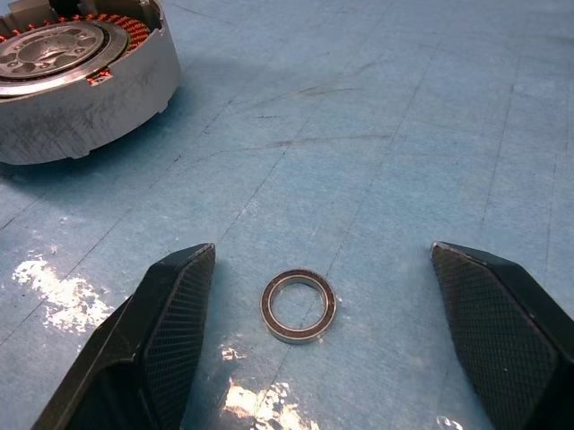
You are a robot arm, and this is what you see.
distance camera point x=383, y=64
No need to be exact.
0.18 meters
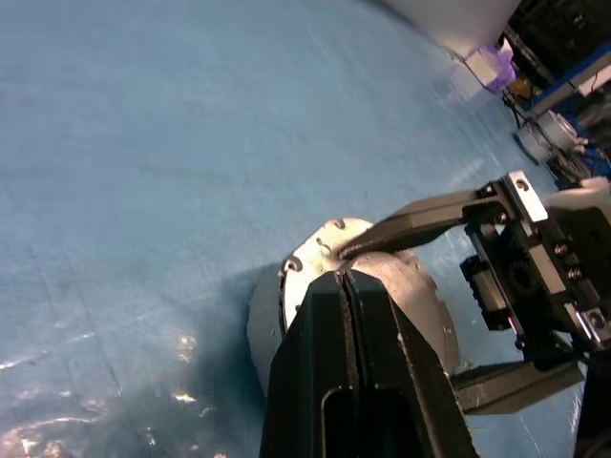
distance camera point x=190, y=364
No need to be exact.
0.14 meters
